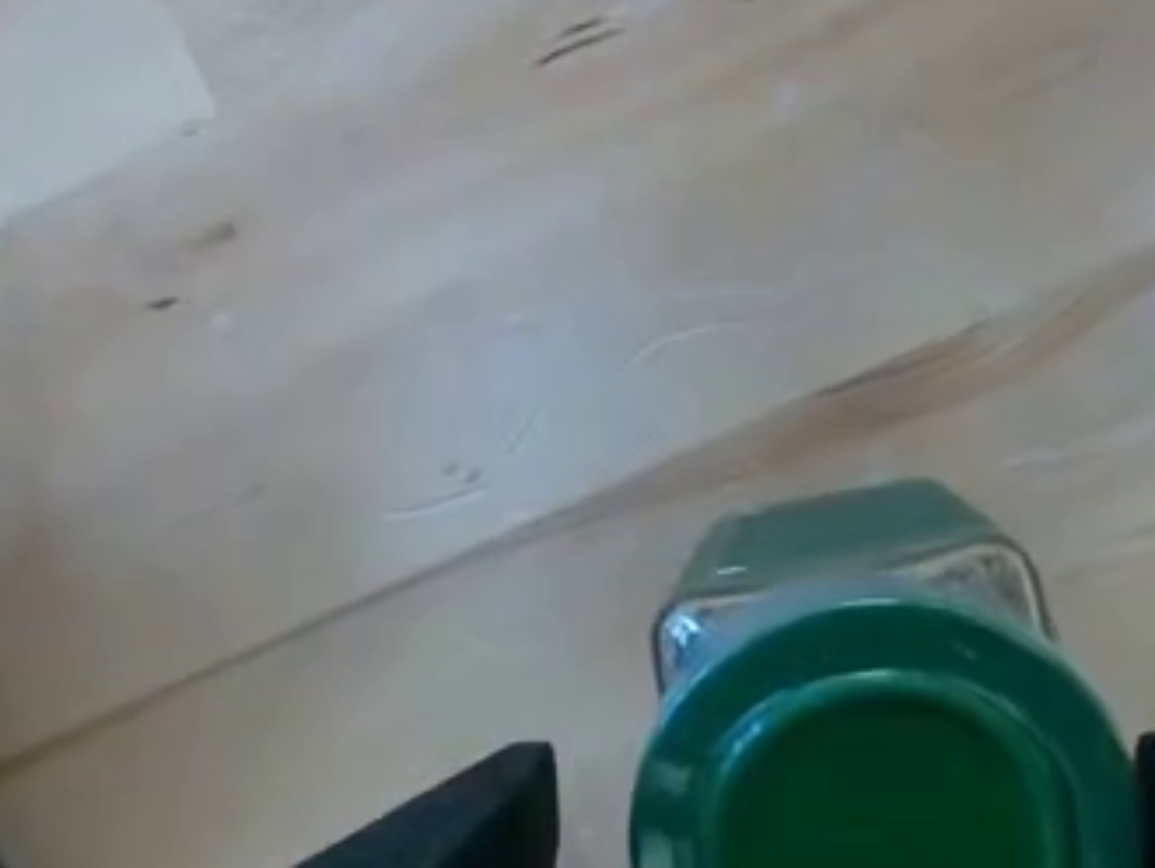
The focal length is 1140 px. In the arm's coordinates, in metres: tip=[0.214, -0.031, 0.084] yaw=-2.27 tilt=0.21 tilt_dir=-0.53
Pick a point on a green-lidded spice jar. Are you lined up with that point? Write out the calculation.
Green-lidded spice jar: pixel (890, 820)
Going straight down, the gripper lands at: (830, 786)
Gap right in the picture: about 0.004 m
Gap up in the picture: about 0.002 m
Picture right, in the arm's axes = (cos(yaw), sin(yaw)) = (cos(-2.27), sin(-2.27)) = (-0.644, -0.765)
Picture up, in the arm's axes = (-sin(yaw), cos(yaw)) = (0.765, -0.644)
Move = gap right * picture right + gap up * picture up = 0.004 * (-0.644, -0.765) + 0.002 * (0.765, -0.644) = (-0.001, -0.004) m
Target = tip + move = (0.214, -0.031) + (-0.001, -0.004) = (0.213, -0.035) m
Length of the move = sqrt((-0.001)^2 + (-0.004)^2) = 0.004 m
Lined up (within 0.02 m)? 0.004 < 0.02, so yes
